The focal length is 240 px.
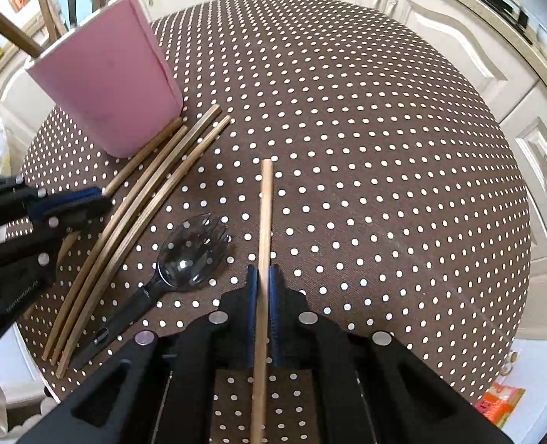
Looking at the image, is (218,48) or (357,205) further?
(218,48)

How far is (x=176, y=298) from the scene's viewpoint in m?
0.127

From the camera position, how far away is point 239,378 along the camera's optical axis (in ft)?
0.381

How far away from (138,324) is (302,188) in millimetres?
135

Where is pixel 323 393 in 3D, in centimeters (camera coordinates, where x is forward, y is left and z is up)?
(5.0, -1.4, -4.5)

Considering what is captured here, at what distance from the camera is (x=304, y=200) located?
0.459ft

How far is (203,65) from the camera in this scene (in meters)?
0.176

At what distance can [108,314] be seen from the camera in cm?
12.7

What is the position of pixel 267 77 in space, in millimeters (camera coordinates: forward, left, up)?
(168, 4, 116)

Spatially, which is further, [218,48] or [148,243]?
[218,48]

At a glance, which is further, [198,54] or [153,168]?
[198,54]

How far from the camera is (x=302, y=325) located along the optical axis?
0.256 feet

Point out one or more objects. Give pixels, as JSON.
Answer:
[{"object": "orange packet", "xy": [499, 403]}]

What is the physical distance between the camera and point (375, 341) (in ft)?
0.223

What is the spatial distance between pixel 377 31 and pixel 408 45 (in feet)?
0.136

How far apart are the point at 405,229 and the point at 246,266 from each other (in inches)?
3.96

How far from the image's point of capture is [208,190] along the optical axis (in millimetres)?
144
